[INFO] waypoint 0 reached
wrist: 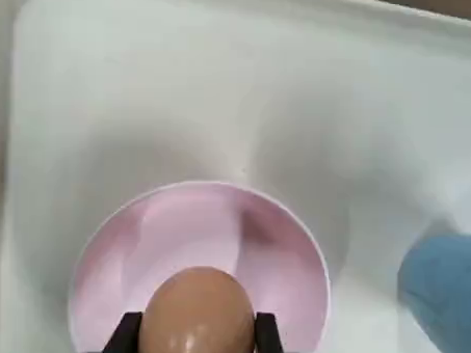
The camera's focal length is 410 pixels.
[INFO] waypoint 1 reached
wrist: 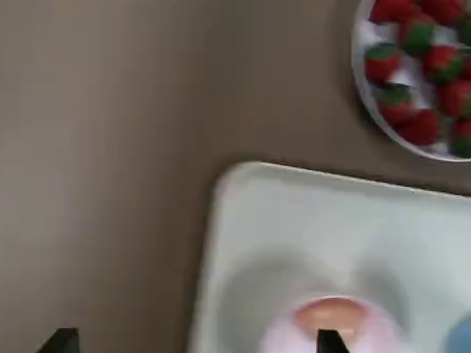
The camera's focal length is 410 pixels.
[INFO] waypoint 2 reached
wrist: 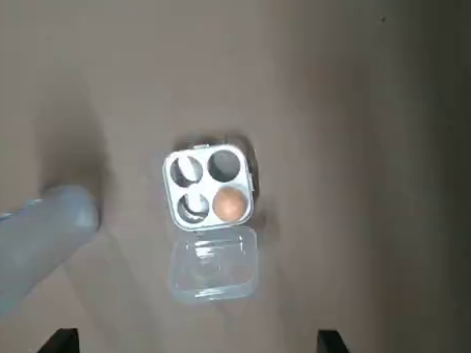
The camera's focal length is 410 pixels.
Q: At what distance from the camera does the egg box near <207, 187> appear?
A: 50.2 cm
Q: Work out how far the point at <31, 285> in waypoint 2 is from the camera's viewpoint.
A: 37.8 cm
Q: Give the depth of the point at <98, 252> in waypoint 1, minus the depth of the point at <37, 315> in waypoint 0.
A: 12.4 cm
